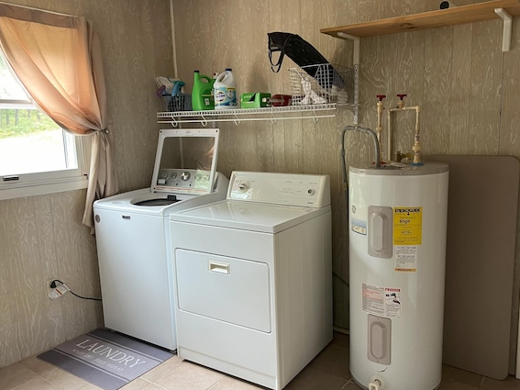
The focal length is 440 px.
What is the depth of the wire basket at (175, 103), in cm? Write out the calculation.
Edges: (163, 103), (191, 101)
Real size ≈ 18.8 cm
Size in the image = √((191 - 163)² + (103 - 101)²) = 28 px
Distance from the camera = focal length · real size / size in the image = 440 · 18.8 / 28 = 295.4 cm
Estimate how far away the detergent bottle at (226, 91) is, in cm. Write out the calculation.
Edges: (225, 68), (228, 109)
Real size ≈ 24.5 cm
Size in the image = √((228 - 225)² + (109 - 68)²) = 41 px
Distance from the camera = focal length · real size / size in the image = 440 · 24.5 / 41 = 262.9 cm
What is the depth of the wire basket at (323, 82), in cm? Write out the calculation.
Edges: (288, 81), (350, 81)
Real size ≈ 32.9 cm
Size in the image = 350 - 288 = 62 px
Distance from the camera = focal length · real size / size in the image = 440 · 32.9 / 62 = 233.5 cm
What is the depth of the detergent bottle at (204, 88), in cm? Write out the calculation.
Edges: (198, 70), (198, 111)
Real size ≈ 26.1 cm
Size in the image = 111 - 70 = 41 px
Distance from the camera = focal length · real size / size in the image = 440 · 26.1 / 41 = 280.1 cm
